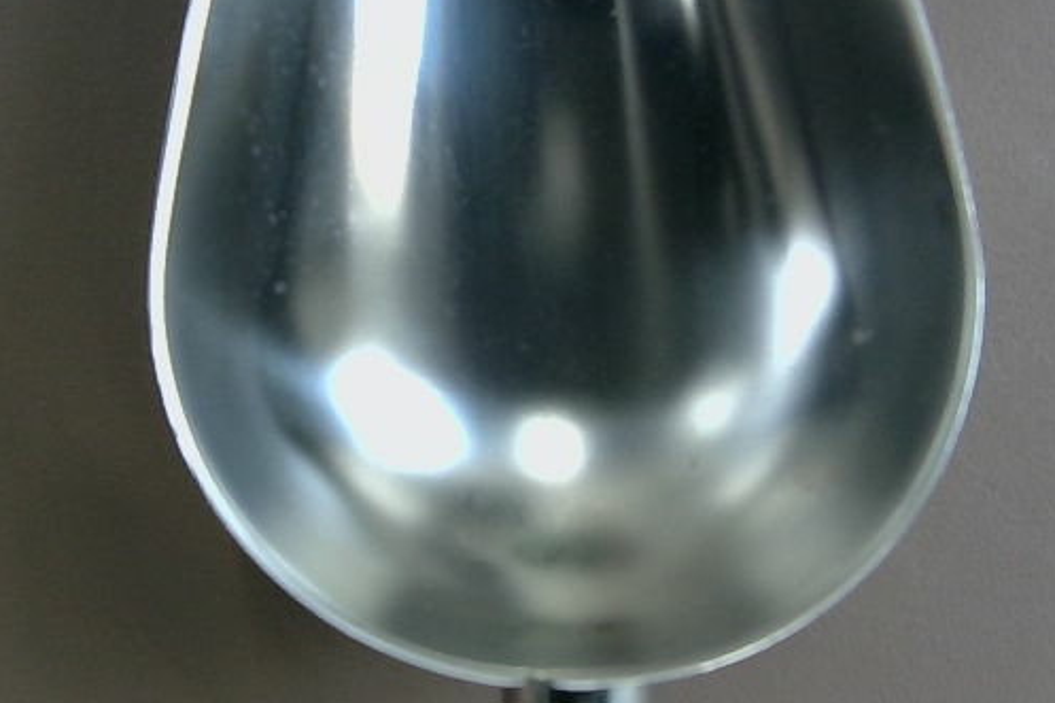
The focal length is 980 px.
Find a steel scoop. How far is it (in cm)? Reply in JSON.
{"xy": [565, 294], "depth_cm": 14.7}
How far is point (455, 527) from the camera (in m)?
0.135
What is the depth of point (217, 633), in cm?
16.1
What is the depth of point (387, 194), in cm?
14.4
